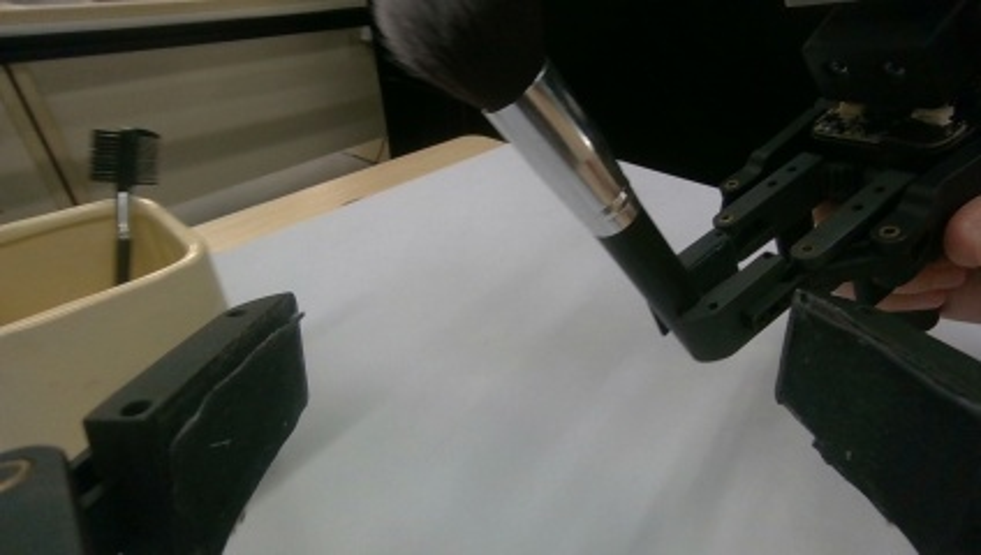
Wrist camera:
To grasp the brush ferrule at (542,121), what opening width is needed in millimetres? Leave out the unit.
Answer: 18
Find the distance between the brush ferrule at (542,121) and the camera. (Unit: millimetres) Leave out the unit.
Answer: 123
